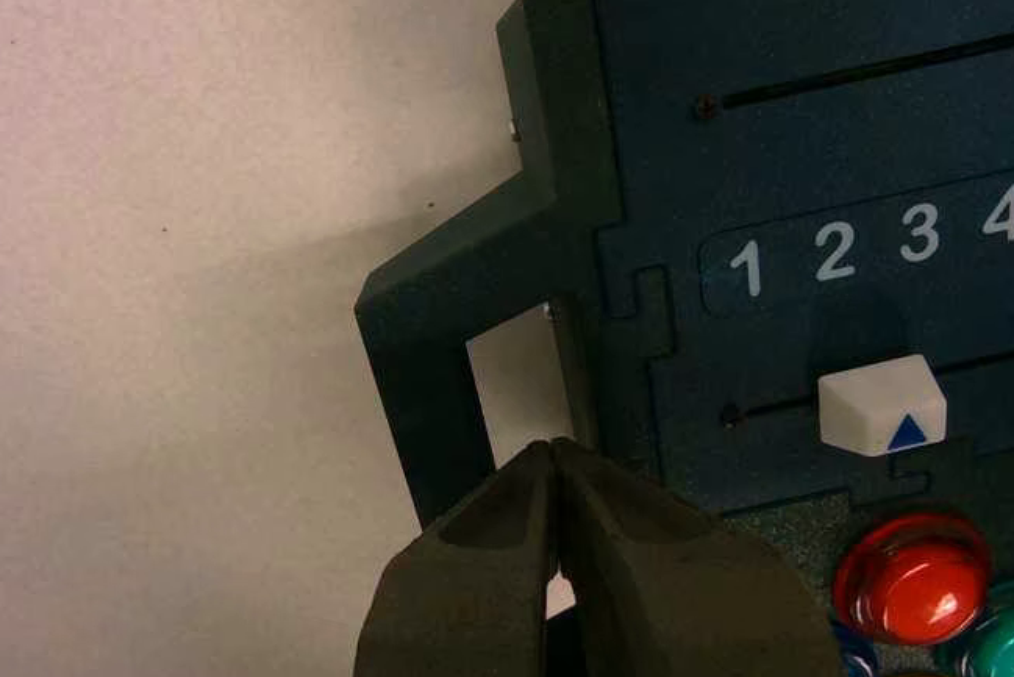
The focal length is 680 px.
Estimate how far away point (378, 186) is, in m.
0.189
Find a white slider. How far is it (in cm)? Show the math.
Pixel: (880, 405)
Opposite edges: (870, 364), (891, 454)
Apparent span = sqrt((891 - 870)^2 + (454 - 364)^2) = 92 px
Actual span ≈ 1.6 cm
Distance = focal length * actual span / apparent span = 680 * 1.6 / 92 = 11.8 cm
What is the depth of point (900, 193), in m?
0.112
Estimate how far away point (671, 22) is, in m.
0.098
